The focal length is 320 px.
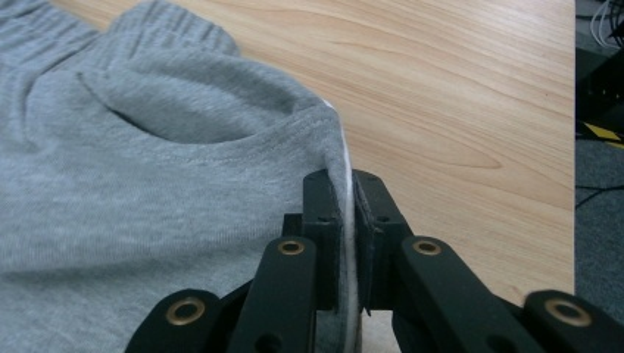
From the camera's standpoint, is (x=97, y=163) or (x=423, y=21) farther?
(x=423, y=21)

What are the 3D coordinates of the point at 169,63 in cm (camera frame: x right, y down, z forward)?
(-6.8, -5.4, 15.3)

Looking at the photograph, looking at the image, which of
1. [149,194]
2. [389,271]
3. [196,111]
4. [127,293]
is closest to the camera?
[389,271]

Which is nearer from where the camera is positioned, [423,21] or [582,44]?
[423,21]

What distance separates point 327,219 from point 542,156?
0.153 meters

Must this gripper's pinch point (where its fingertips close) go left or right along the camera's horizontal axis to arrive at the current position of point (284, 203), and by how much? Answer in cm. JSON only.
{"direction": "left", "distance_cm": 2.0}

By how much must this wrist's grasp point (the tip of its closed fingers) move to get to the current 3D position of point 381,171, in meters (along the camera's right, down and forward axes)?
(0.027, -0.009, 0.048)

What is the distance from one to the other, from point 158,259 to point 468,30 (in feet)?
0.731

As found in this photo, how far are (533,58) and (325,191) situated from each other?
0.632ft

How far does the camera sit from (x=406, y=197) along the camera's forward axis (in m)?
0.155

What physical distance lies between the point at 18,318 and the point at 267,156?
96 millimetres

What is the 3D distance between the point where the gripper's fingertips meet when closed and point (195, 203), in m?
0.056

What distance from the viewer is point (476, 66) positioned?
19.5cm

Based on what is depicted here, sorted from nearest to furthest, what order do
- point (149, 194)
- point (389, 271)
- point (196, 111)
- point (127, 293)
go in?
point (389, 271)
point (127, 293)
point (149, 194)
point (196, 111)

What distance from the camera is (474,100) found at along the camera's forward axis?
184mm

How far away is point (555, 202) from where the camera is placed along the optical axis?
0.161 meters

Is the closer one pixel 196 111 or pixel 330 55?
pixel 196 111

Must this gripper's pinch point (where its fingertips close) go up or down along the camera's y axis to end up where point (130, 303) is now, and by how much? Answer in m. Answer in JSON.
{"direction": "down", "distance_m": 0.034}

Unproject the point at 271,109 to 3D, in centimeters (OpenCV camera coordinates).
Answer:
(-1.9, -3.2, 15.5)

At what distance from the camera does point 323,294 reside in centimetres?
8.0

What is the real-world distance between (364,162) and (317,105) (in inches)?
1.54

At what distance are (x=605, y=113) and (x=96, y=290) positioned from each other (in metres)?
1.329

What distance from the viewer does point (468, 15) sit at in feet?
0.703

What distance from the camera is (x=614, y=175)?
0.911m

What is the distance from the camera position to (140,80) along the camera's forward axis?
14.7cm

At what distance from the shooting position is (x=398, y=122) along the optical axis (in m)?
0.173

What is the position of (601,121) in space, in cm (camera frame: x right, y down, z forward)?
(88.5, -16.7, 96.9)
